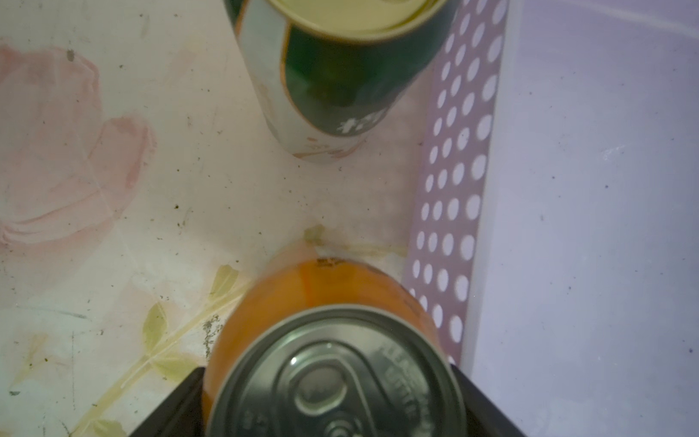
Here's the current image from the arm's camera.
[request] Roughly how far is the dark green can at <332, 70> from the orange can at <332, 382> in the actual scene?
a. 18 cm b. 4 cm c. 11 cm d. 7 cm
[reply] d
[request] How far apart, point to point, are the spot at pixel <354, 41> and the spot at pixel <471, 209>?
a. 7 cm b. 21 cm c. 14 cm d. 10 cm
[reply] a
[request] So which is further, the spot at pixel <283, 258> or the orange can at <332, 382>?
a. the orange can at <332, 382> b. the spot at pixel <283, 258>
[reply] b
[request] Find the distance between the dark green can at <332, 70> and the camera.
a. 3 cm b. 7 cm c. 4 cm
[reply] b
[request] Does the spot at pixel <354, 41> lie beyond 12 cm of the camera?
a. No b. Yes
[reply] a
